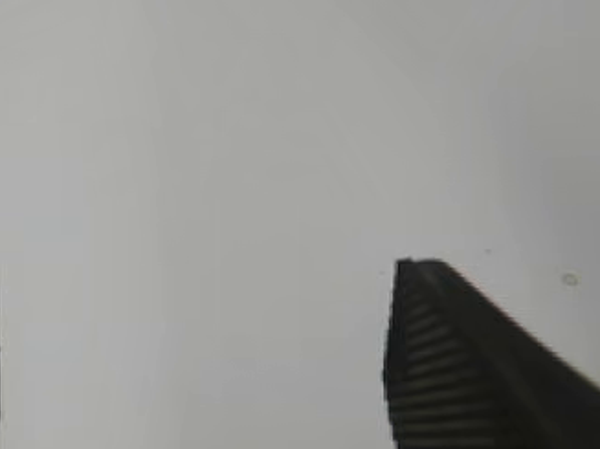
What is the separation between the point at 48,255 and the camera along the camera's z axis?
381 mm

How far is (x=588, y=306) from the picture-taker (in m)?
0.398

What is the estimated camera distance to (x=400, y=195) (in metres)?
0.416

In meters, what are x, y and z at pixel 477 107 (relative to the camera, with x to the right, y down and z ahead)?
(0.086, -0.058, 0.448)

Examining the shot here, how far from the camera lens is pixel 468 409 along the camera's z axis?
0.097m

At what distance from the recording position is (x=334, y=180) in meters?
0.416

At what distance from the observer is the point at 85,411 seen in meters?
0.349

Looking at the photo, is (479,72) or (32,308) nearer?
(32,308)

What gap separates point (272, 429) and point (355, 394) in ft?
0.117

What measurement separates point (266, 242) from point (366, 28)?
0.464 ft

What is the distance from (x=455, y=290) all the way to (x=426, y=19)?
0.387m

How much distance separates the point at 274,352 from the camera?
0.369 metres

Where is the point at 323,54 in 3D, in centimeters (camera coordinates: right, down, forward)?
(1.2, -8.7, 45.6)

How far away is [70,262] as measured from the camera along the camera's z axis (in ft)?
1.248

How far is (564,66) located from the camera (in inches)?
18.42

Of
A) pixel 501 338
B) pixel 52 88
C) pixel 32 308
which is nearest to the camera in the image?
pixel 501 338

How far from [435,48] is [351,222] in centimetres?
11.8

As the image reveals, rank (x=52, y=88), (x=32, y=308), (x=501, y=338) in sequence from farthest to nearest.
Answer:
(x=52, y=88) > (x=32, y=308) > (x=501, y=338)

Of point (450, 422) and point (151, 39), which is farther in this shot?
point (151, 39)

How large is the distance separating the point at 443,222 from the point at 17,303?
7.39 inches

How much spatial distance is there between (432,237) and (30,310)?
0.175 metres

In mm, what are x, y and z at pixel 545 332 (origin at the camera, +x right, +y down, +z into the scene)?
(98, 43, 384)
